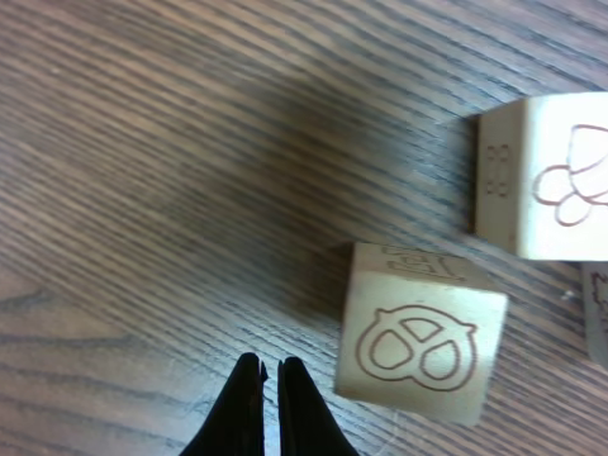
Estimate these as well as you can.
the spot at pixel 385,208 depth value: 11.0 cm
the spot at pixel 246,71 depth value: 10.9 cm
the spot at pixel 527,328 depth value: 11.0 cm
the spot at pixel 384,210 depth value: 11.0 cm
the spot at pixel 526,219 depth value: 7.8 cm
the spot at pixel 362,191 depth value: 11.0 cm
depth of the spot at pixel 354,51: 10.5 cm
